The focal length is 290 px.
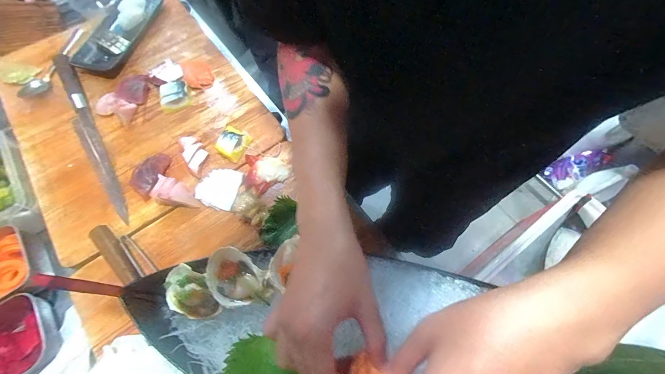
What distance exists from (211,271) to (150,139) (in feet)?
0.98

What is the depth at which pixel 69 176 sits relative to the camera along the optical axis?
467 millimetres

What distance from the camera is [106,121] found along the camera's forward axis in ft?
1.63

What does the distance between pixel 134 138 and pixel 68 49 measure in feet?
0.86

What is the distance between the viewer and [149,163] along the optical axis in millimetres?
458

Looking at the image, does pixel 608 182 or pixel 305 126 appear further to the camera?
pixel 608 182

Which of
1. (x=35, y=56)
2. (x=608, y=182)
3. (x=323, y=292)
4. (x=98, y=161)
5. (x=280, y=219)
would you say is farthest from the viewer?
(x=608, y=182)

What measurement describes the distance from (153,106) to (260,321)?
0.43 metres

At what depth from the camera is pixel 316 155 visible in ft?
0.93

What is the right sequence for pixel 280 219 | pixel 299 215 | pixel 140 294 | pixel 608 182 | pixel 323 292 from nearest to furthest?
1. pixel 323 292
2. pixel 299 215
3. pixel 140 294
4. pixel 280 219
5. pixel 608 182

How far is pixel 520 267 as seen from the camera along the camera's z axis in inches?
37.27

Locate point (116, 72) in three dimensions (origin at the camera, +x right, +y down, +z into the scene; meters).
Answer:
(-0.397, -0.210, 0.533)

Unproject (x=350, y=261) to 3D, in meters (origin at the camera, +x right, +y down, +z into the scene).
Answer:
(0.015, 0.062, 0.243)

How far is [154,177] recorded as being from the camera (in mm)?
454

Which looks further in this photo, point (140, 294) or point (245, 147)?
point (245, 147)

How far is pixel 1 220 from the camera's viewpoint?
40.4cm

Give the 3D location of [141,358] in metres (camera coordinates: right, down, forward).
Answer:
(-0.220, 0.197, 0.334)

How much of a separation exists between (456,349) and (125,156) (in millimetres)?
533

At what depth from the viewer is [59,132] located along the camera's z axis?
19.46 inches

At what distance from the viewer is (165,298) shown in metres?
0.33

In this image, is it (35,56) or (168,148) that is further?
(35,56)

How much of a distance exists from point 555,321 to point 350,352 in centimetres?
17.4

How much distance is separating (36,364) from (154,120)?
14.77 inches
